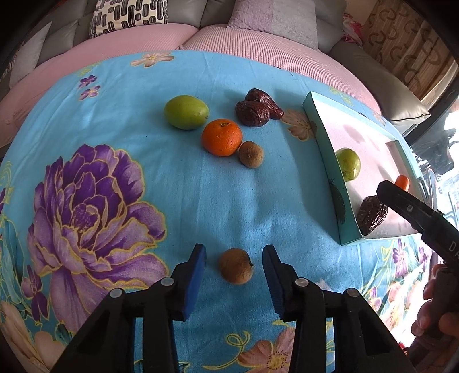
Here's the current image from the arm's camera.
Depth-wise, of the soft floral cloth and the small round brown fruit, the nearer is the small round brown fruit.
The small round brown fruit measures 1 in across.
